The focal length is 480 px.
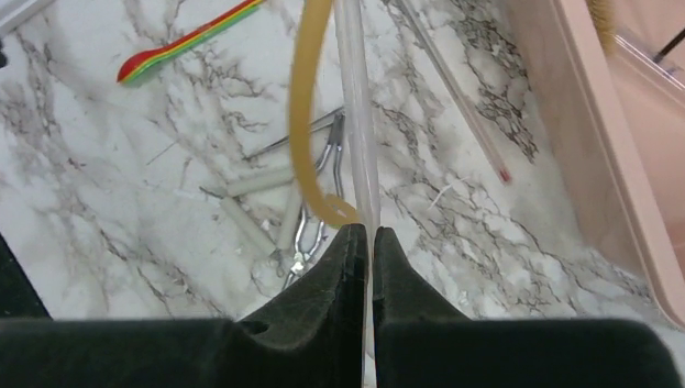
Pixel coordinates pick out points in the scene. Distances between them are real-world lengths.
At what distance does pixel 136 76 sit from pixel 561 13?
30.7cm

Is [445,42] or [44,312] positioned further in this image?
[44,312]

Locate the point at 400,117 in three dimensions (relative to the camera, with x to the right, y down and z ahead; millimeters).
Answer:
(45, -59, 362)

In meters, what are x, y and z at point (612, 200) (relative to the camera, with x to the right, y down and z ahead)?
(0.149, 0.004, 0.248)

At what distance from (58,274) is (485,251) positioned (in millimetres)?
326

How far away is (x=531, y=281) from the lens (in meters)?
0.355

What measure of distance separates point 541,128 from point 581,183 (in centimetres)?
6.6

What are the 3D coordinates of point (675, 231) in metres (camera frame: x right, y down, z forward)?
(0.248, 0.028, 0.332)

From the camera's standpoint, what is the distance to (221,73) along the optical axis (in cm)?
37.4

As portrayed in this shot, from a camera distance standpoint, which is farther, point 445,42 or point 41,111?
point 41,111

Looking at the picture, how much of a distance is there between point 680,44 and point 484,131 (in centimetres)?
16.8

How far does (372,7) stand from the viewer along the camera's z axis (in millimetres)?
363

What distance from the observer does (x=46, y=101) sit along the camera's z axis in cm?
38.6

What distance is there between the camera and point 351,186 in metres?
0.364

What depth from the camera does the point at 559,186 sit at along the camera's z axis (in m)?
0.352

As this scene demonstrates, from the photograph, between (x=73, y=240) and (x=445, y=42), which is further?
(x=73, y=240)

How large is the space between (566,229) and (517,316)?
0.077 metres

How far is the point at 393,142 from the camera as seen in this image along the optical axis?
36.3cm

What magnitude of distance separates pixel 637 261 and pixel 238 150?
280 millimetres

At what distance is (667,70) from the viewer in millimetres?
333

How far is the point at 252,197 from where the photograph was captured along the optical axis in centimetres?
37.3
